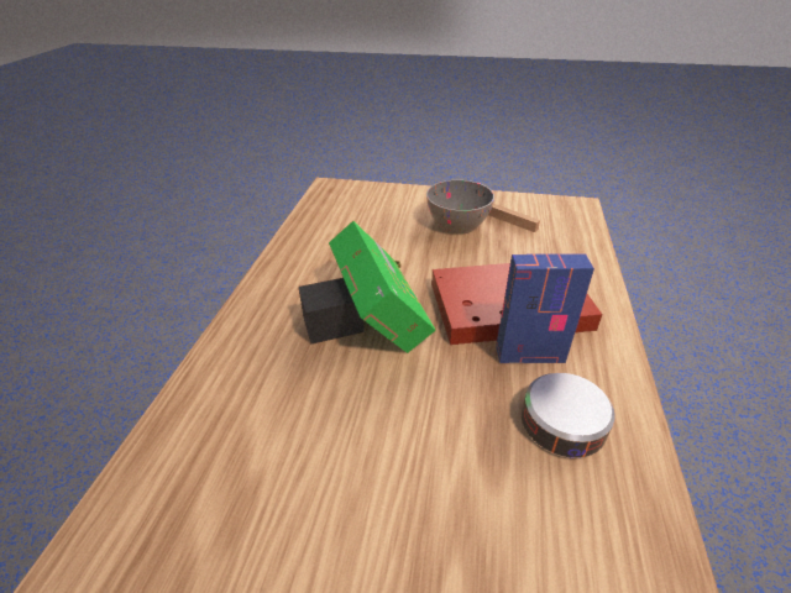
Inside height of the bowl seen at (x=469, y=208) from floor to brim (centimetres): 4.7
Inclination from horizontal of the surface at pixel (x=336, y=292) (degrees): 0
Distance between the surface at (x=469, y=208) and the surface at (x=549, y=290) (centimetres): 37.0
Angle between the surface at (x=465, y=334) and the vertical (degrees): 1
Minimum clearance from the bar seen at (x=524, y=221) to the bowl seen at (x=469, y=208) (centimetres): 1.4
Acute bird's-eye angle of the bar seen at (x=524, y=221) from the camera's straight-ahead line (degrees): 48
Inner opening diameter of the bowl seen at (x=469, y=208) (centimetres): 10.6
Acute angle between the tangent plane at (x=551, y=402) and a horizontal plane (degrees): 0
